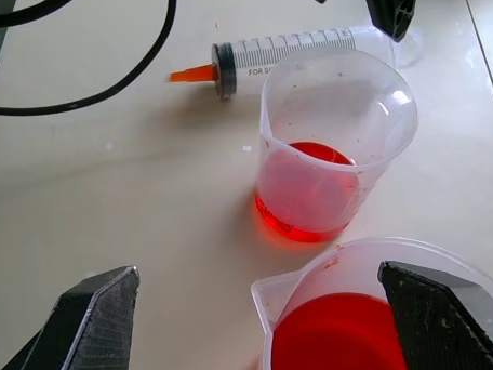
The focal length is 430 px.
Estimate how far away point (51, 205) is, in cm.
28.3
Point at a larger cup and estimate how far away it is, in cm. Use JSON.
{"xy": [327, 124], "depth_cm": 26.1}
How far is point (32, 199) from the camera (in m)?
0.285
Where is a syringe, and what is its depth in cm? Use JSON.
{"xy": [240, 68], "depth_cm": 29.6}
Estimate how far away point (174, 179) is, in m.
0.294
